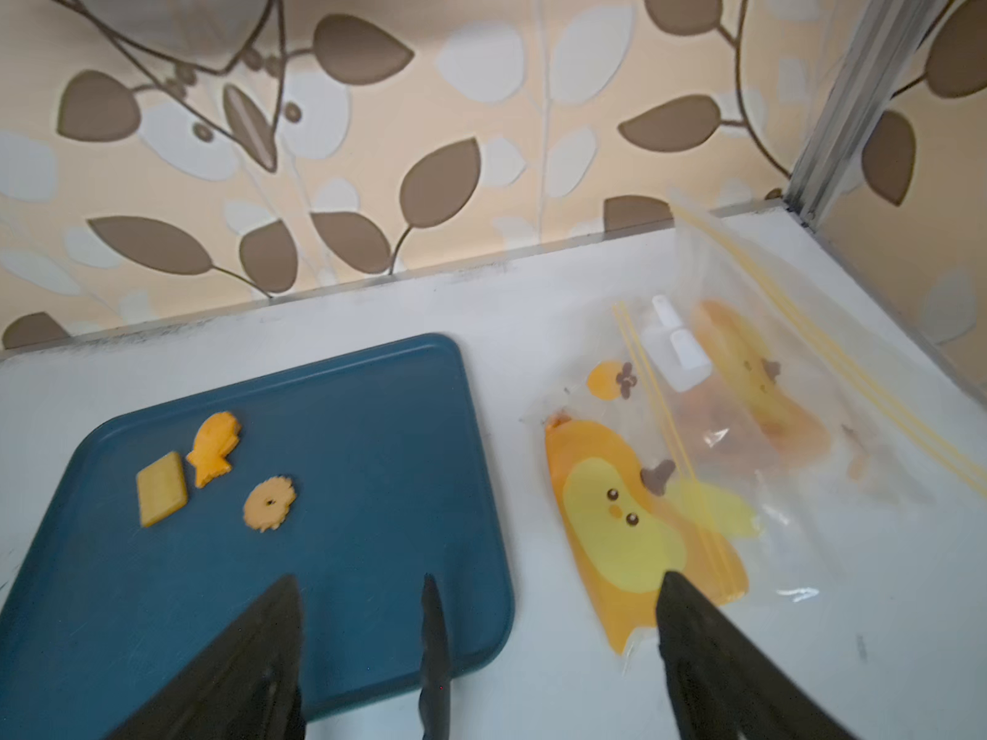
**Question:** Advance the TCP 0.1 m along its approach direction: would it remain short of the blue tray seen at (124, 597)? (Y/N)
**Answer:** Y

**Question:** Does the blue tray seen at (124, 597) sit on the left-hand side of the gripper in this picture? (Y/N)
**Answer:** Y

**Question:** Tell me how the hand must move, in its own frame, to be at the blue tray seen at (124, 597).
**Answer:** left 0.271 m, then down 0.205 m, then forward 0.145 m

